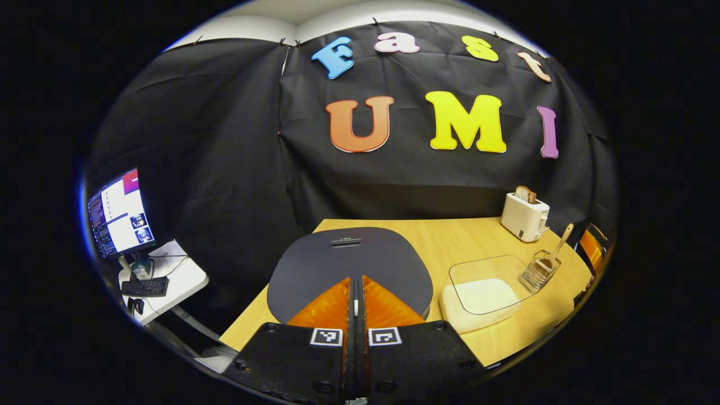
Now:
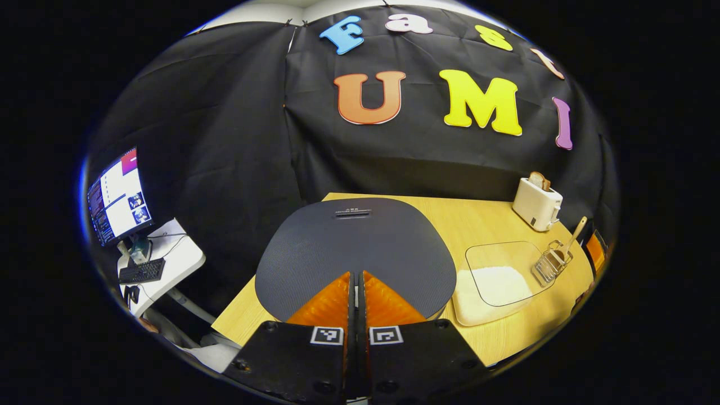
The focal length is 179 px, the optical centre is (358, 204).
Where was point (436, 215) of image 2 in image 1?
[426, 237]
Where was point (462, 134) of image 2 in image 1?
[448, 156]
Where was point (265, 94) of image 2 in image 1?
[260, 121]
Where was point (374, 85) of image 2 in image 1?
[364, 112]
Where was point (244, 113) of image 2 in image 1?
[241, 140]
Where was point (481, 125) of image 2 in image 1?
[466, 146]
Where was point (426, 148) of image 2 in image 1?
[413, 173]
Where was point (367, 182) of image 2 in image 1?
[359, 208]
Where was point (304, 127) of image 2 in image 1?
[298, 155]
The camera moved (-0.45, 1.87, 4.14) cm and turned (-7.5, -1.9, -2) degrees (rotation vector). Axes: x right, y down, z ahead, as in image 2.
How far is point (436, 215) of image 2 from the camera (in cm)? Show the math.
Same point in image 1: (426, 237)
Lens distortion: small
Without the rotation = (426, 237) rotated by (7.5, 1.9, 2) degrees = (431, 216)
Shift in x = 431 − 436 = -5 px, too small to triangulate
Depth by eye ≈ 57.1 cm
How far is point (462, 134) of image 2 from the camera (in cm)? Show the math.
Same point in image 1: (448, 156)
Lens distortion: too large to triangulate
Depth by eye ≈ 53.8 cm
